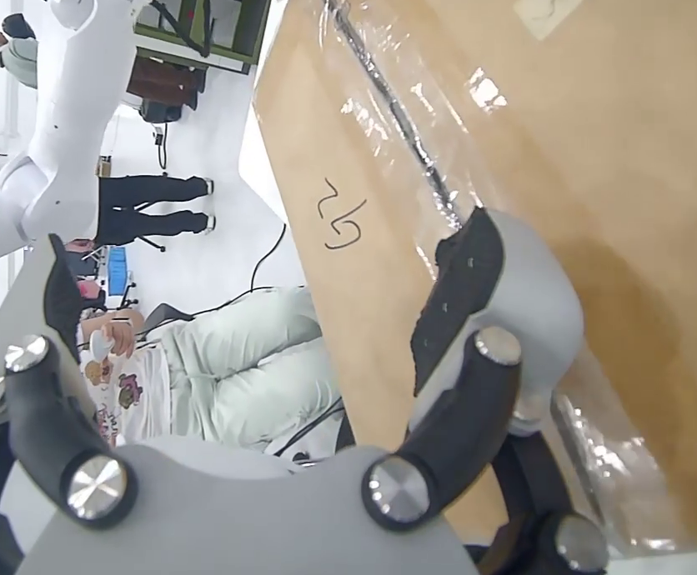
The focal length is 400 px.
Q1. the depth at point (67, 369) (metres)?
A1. 0.071 m.

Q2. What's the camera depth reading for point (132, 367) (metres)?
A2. 0.982 m.

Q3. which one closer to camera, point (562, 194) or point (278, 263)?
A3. Point (562, 194).

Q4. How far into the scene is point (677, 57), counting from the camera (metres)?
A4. 0.101 m.

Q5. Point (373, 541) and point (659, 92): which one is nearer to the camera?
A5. Point (373, 541).

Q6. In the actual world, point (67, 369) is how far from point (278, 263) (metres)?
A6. 1.754 m.

